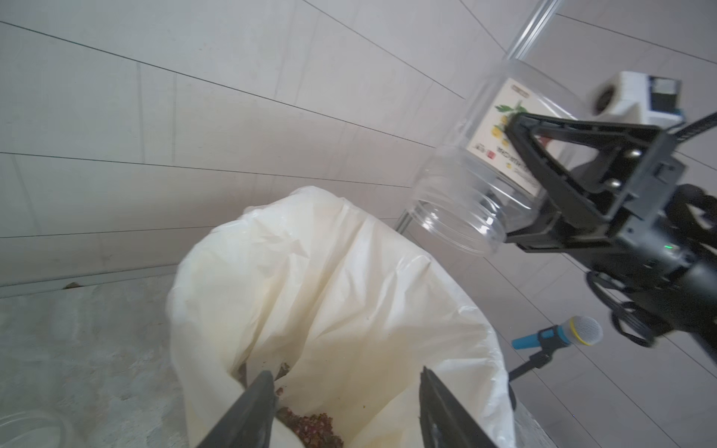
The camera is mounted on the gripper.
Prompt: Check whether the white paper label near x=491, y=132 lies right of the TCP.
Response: yes

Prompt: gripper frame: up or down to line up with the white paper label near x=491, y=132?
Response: up

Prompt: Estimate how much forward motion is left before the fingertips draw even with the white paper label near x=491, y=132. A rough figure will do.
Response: approximately 15 centimeters

